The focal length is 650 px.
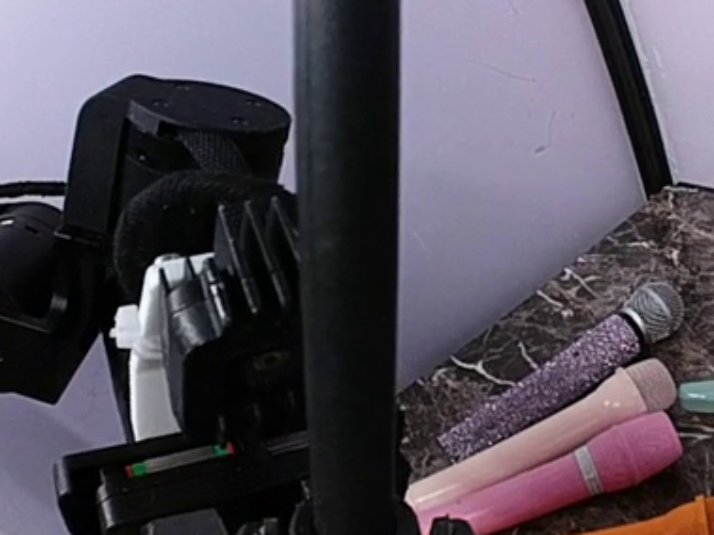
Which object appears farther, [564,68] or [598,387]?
[564,68]

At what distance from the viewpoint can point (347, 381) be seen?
75mm

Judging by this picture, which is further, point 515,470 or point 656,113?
point 656,113

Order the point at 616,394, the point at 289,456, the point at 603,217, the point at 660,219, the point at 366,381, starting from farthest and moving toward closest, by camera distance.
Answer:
1. the point at 603,217
2. the point at 660,219
3. the point at 616,394
4. the point at 289,456
5. the point at 366,381

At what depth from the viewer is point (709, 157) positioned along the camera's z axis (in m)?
0.68

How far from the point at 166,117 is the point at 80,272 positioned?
7.4 cm

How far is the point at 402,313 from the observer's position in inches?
26.44

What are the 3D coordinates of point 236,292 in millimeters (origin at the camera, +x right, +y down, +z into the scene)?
(-21, 4, 109)

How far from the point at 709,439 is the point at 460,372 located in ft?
0.85

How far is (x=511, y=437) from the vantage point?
1.521 ft

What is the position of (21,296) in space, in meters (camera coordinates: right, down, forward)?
(-0.122, 0.012, 0.215)

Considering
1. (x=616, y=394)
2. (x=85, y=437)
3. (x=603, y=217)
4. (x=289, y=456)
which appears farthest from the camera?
(x=603, y=217)

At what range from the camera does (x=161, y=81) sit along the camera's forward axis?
0.21m

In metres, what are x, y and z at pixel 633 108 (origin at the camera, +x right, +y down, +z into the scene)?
(0.337, -0.189, 0.718)

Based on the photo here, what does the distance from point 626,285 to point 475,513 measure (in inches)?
11.73

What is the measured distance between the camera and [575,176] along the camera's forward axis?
724 mm

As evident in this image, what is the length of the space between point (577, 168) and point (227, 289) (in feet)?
2.25

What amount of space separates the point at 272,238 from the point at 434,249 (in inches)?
22.14

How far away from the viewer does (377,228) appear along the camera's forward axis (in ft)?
0.23

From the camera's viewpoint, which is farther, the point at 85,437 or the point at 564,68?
the point at 564,68

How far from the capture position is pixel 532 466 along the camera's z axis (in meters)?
0.44

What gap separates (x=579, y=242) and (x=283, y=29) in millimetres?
431

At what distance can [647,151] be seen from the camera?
2.433 ft
